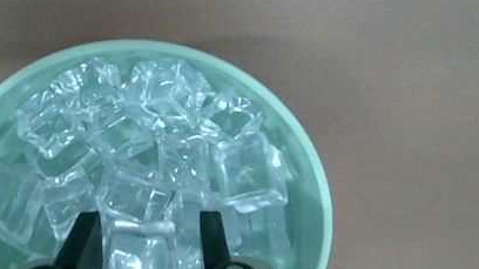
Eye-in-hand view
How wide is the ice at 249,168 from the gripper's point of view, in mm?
25 mm
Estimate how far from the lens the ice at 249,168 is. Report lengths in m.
Roughly 0.169 m from the viewpoint.
